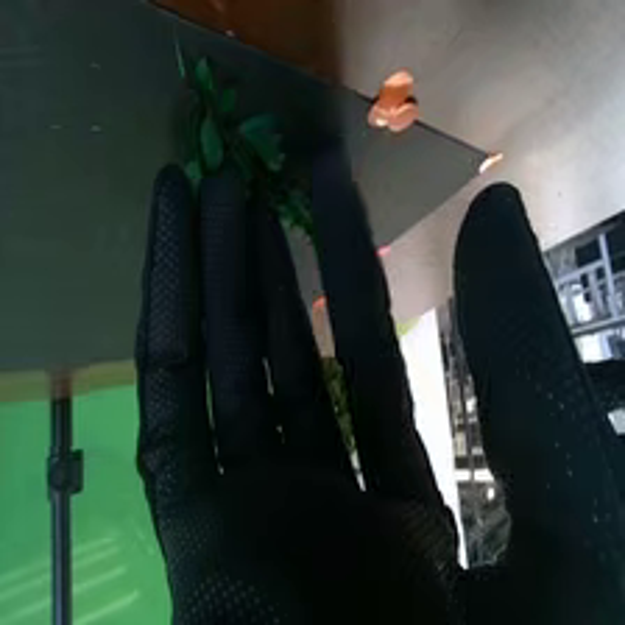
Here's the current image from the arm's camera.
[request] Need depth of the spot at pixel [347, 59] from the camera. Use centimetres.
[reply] Close to 10.8 centimeters.
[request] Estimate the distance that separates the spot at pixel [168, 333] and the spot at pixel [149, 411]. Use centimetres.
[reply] Around 1.3 centimeters.
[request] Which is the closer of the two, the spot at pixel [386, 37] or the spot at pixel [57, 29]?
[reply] It's the spot at pixel [57, 29].
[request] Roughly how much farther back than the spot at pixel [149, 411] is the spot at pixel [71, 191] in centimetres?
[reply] The gap is 3.6 centimeters.
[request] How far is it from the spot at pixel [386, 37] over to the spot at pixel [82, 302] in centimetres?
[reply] The distance is about 20.2 centimeters.
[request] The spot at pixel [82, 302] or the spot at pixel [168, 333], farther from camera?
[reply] The spot at pixel [82, 302] is the farther one.
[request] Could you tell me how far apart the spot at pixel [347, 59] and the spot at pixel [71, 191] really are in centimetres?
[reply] Looks like 11.0 centimeters.
